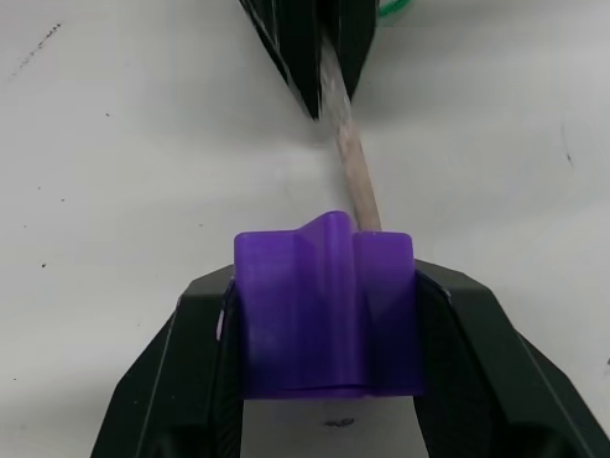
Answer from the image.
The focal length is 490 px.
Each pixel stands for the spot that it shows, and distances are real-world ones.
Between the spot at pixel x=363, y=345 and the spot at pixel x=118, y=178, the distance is 0.07 m.
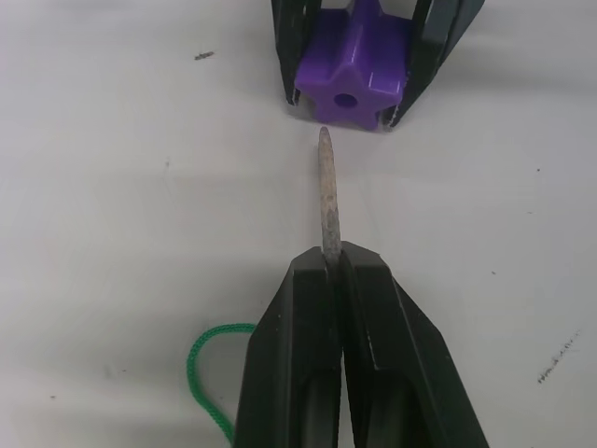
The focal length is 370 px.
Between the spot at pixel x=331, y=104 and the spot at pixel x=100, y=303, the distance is 0.09 m.
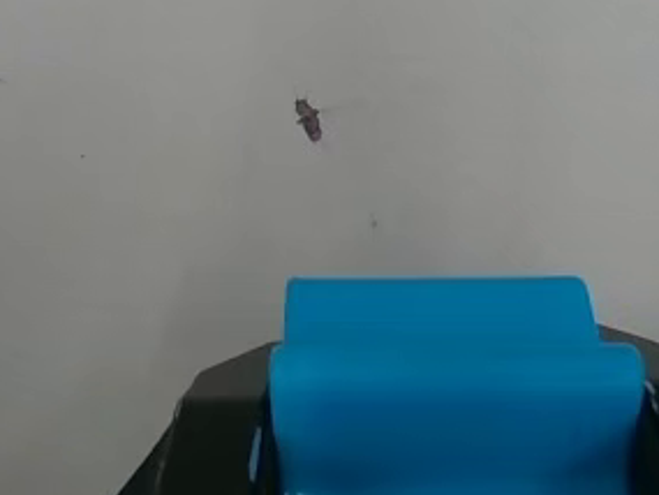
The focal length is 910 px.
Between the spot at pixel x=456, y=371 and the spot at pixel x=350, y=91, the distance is 0.07 m.
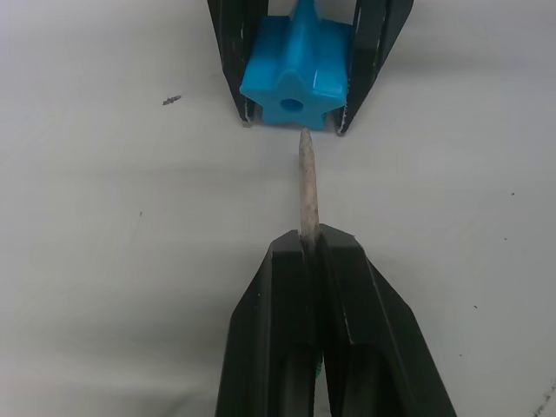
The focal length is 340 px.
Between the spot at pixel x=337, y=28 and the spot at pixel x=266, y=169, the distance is 0.05 m.
